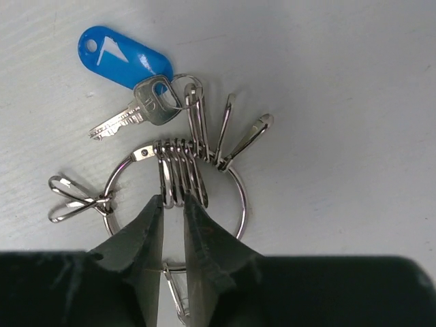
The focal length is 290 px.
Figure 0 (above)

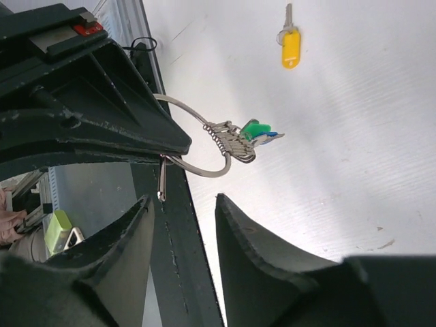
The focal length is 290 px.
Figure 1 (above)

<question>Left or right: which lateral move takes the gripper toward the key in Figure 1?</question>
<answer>right</answer>
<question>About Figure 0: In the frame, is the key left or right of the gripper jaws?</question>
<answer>left</answer>
